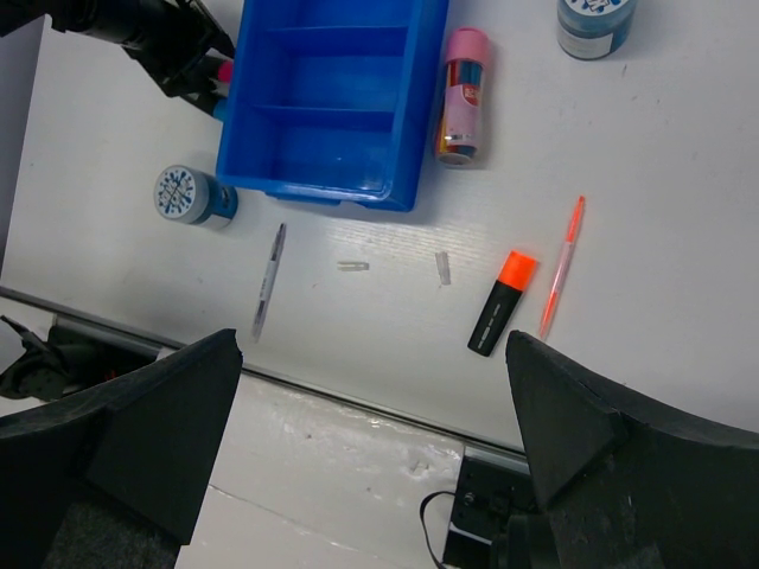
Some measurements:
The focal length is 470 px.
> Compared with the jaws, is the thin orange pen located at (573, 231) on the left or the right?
right
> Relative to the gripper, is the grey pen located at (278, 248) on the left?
Yes
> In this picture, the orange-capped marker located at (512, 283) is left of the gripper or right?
right
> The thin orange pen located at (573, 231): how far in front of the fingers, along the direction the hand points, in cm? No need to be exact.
23
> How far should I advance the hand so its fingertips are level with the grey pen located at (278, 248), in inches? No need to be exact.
12
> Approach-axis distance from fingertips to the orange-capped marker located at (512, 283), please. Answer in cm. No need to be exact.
20
